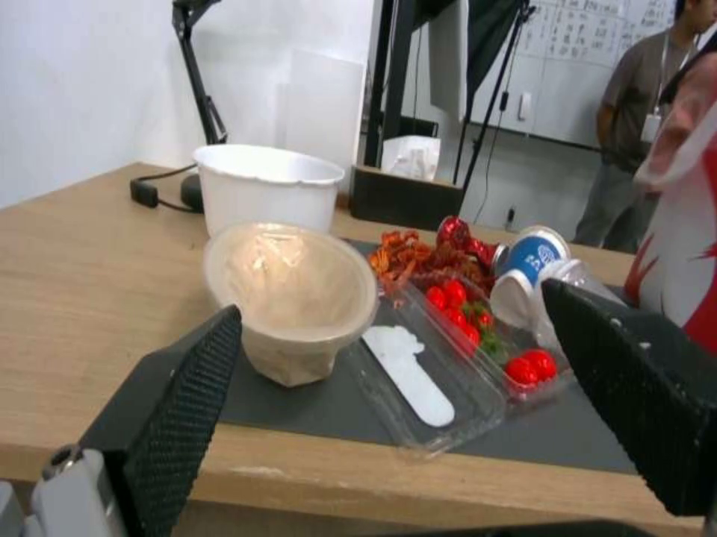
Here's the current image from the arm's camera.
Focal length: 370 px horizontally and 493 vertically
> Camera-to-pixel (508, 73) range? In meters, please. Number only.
2.44
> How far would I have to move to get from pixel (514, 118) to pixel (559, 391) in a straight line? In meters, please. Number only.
2.52
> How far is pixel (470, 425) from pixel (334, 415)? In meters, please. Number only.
0.11
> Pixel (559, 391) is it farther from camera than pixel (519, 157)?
No
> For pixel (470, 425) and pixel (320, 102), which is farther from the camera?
pixel (320, 102)
